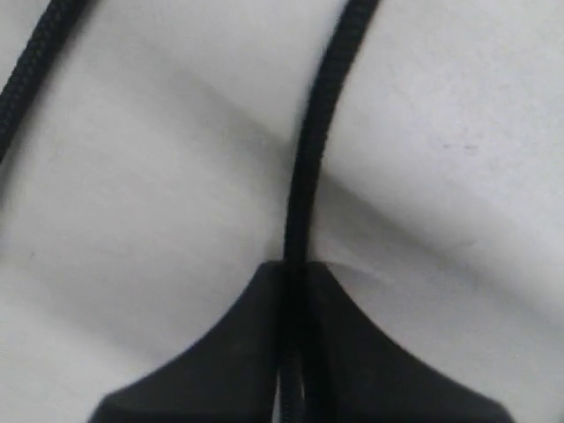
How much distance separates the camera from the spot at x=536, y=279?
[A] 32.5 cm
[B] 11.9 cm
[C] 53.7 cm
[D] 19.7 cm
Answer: [B]
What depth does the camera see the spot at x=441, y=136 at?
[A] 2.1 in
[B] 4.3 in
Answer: [B]
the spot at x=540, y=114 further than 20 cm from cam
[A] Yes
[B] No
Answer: [B]
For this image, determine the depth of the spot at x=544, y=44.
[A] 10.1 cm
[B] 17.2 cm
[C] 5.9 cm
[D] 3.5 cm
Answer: [A]
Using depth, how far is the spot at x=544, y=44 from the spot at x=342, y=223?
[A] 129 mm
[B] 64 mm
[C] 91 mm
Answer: [B]
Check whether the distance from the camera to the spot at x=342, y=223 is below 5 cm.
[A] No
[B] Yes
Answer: [A]
